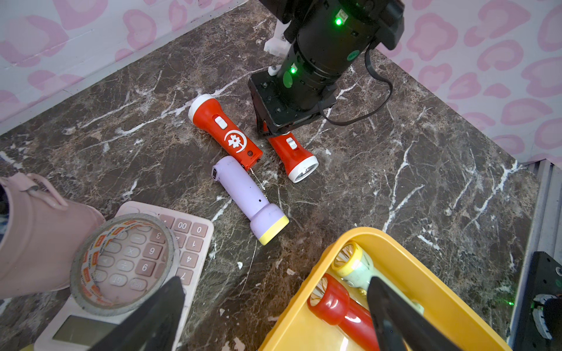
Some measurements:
> What is the forward (approach-axis) distance from the jaw tips to the red flashlight at (x=294, y=155)? I need it in inches.
7.7 in
> What is the lateral distance, with direction, from the gripper tips to the red flashlight at (x=294, y=155)? I need it in inches.
Right: 1.0 in
